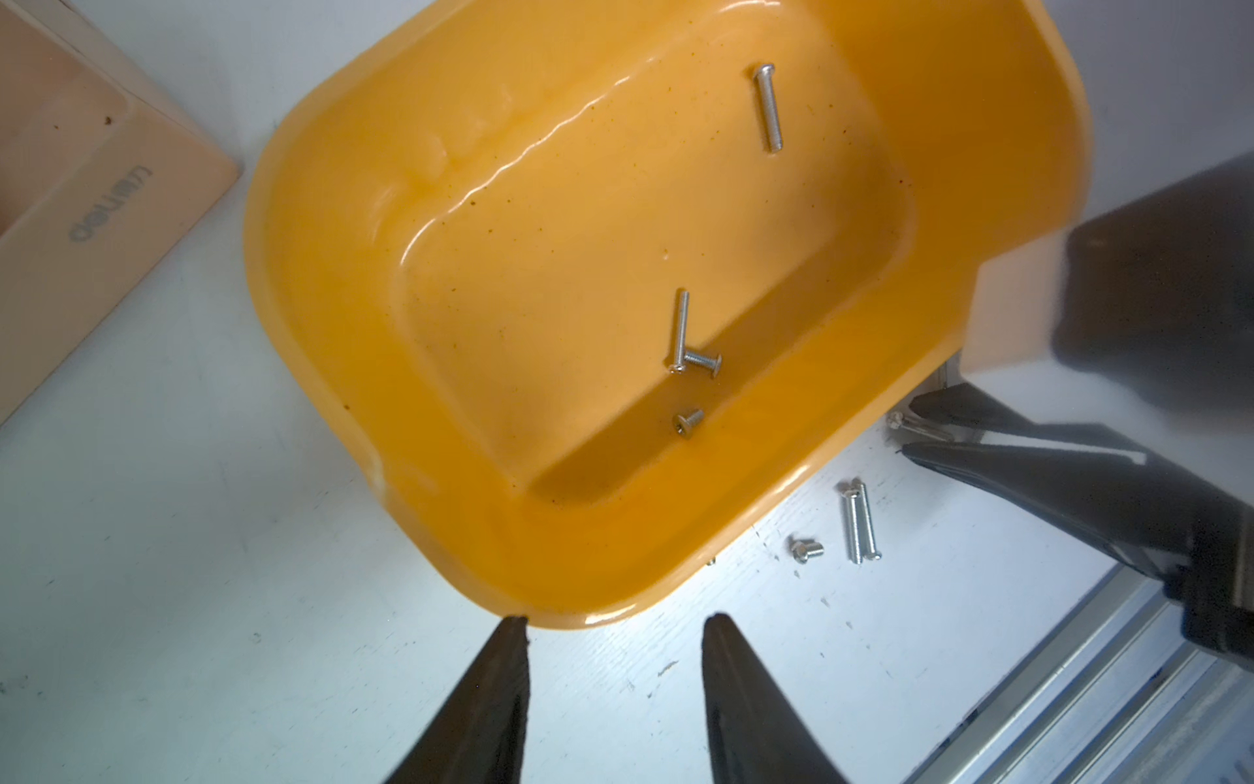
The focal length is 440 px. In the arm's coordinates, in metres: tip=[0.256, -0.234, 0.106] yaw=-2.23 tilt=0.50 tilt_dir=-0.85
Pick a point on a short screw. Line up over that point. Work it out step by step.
Short screw: pixel (807, 548)
Going straight down, the gripper lands at: (598, 521)
Error right in the image ≈ 0.094 m
Error up in the image ≈ -0.016 m
Image right, in the arm's axes = (cos(yaw), sin(yaw)) = (cos(-2.23), sin(-2.23)) = (-0.612, -0.790)
Image up, in the arm's axes = (-sin(yaw), cos(yaw)) = (0.790, -0.612)
Move = error right × image right + error up × image up = 0.094 × (-0.612, -0.790) + (-0.016) × (0.790, -0.612) = (-0.070, -0.064) m
Goal = tip + move = (0.256, -0.234) + (-0.070, -0.064) = (0.186, -0.298) m
Length of the move = √((-0.070)² + (-0.064)²) = 0.095 m
Lined up to begin with (within 0.02 m)? 0.095 ≥ 0.02, so no
